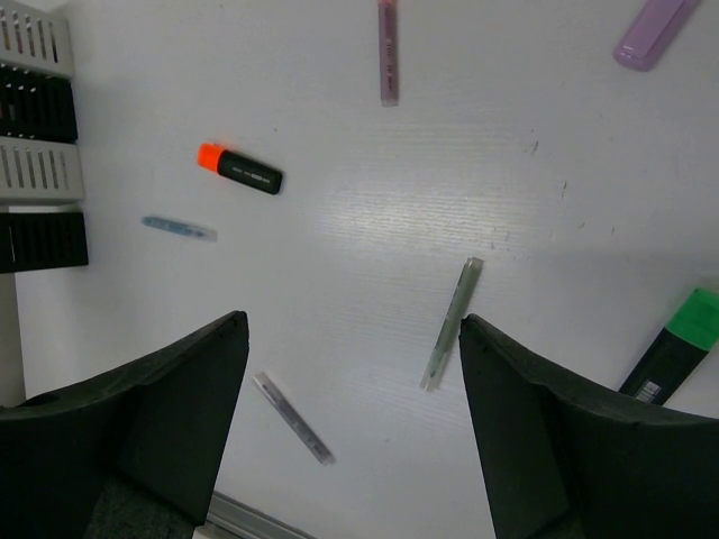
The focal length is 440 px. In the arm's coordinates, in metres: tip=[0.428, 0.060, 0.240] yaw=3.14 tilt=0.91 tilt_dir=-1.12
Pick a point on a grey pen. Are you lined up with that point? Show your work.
Grey pen: pixel (473, 268)
Where the gripper would land, going straight down: (503, 271)
Error right in the image ≈ -0.022 m
Error up in the image ≈ 0.001 m
Image right, in the arm's axes = (cos(yaw), sin(yaw)) = (cos(3.14), sin(3.14)) = (-1.000, 0.002)
Image up, in the arm's axes = (-sin(yaw), cos(yaw)) = (-0.002, -1.000)
Move = error right * image right + error up * image up = -0.022 * (-1.000, 0.002) + 0.001 * (-0.002, -1.000) = (0.022, -0.001) m
New position = tip + move = (0.428, 0.060) + (0.022, -0.001) = (0.450, 0.059) m
Distance to move = sqrt(0.022^2 + (-0.001)^2) = 0.022 m
Lined up (within 0.02 m)? 0.022 >= 0.02, so no
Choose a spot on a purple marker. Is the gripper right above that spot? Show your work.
Purple marker: pixel (660, 19)
Where the gripper would land, going straight down: (503, 271)
Error right in the image ≈ 0.095 m
Error up in the image ≈ 0.164 m
Image right, in the arm's axes = (cos(yaw), sin(yaw)) = (cos(3.14), sin(3.14)) = (-1.000, 0.002)
Image up, in the arm's axes = (-sin(yaw), cos(yaw)) = (-0.002, -1.000)
Move = error right * image right + error up * image up = 0.095 * (-1.000, 0.002) + 0.164 * (-0.002, -1.000) = (-0.095, -0.164) m
New position = tip + move = (0.428, 0.060) + (-0.095, -0.164) = (0.333, -0.104) m
Distance to move = sqrt((-0.095)^2 + (-0.164)^2) = 0.190 m
Lined up (within 0.02 m)? 0.190 >= 0.02, so no
